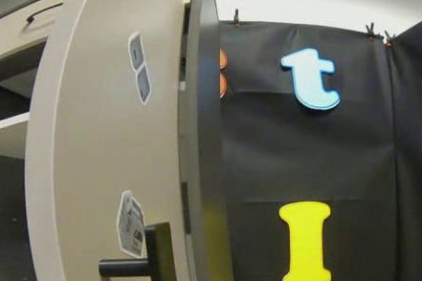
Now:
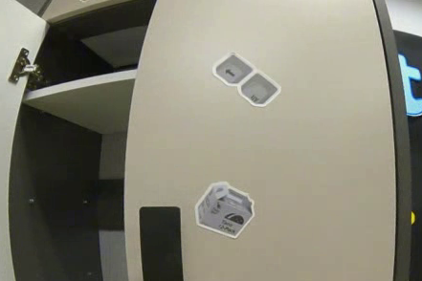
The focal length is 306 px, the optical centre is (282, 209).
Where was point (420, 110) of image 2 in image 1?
[331, 102]
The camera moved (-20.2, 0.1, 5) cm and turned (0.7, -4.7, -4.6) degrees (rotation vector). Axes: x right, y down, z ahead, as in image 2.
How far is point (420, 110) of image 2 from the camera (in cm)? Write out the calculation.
Match in image 1: (331, 102)
Lens distortion: too large to triangulate
Estimated depth ≈ 101.9 cm
